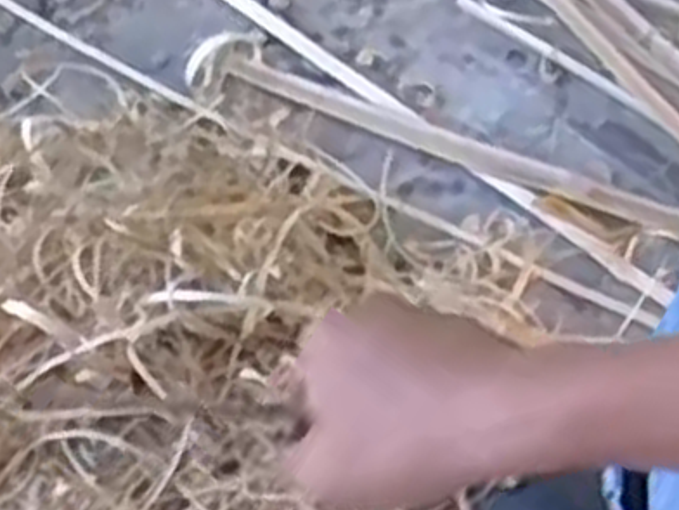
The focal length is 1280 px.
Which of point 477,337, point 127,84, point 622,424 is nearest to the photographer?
point 622,424

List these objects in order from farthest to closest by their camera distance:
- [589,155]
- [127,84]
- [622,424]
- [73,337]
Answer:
[127,84], [589,155], [73,337], [622,424]

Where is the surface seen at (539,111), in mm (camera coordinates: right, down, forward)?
(177, -127, 1123)

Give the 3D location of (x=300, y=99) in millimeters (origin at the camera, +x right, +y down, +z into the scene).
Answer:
(-34, -139, 1153)

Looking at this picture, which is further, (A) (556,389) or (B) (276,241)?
(B) (276,241)

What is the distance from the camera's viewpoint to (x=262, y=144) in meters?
1.065

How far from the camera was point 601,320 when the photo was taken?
3.034 feet

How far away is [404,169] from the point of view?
1106mm

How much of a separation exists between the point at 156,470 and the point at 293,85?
1.334 ft

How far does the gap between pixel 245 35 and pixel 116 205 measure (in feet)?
1.078

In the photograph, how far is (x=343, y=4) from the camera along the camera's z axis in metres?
1.242

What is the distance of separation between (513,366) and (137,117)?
2.392 ft

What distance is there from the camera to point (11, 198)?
3.113 ft

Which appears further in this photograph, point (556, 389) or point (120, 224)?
point (120, 224)

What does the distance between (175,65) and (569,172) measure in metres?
0.392

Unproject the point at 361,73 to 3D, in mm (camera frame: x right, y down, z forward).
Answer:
(20, -163, 1159)

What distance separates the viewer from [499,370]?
453 mm

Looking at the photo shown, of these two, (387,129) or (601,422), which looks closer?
(601,422)

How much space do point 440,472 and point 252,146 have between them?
2.142 ft

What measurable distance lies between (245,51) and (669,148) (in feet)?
1.297

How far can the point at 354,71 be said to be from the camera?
45.84 inches

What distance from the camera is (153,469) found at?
0.900 m

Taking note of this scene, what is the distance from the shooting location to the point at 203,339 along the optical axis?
93.6 centimetres
